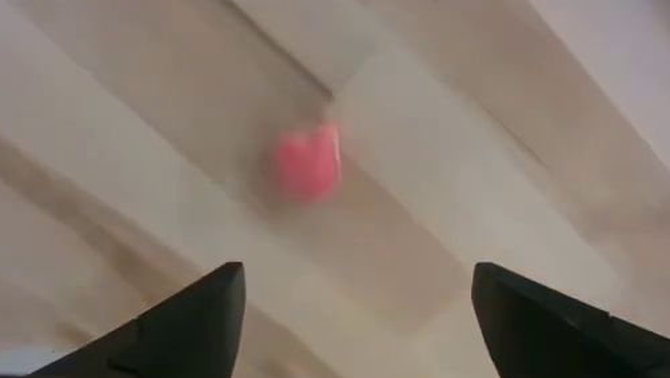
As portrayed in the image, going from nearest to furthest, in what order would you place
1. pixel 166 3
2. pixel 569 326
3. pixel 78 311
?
1. pixel 569 326
2. pixel 166 3
3. pixel 78 311

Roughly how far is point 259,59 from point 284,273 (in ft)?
0.29

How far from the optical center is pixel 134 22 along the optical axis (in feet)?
0.54

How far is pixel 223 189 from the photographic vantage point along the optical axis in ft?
0.58

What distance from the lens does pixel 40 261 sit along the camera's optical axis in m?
0.18

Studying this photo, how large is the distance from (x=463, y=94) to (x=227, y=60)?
9.4 cm

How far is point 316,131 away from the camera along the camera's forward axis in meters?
0.18

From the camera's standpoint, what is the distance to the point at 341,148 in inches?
7.00

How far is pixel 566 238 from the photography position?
0.19m

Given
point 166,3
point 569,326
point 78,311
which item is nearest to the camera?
point 569,326

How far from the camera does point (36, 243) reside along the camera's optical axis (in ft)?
0.58

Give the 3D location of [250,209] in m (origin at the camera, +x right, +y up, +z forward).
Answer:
(-0.035, -0.008, 0.180)

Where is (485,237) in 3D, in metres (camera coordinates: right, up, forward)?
(0.066, -0.021, 0.189)

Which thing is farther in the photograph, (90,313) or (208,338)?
(90,313)

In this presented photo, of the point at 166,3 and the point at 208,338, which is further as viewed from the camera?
the point at 166,3

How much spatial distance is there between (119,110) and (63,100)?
0.070ft

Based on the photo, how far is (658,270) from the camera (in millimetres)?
197

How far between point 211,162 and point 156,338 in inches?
4.63

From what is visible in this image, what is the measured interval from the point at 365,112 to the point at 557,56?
0.08 meters

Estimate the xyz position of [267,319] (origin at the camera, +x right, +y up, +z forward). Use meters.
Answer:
(-0.030, -0.058, 0.191)

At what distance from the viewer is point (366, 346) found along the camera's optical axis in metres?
0.20

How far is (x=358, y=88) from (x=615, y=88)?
106 mm

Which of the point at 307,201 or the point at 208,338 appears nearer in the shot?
the point at 208,338
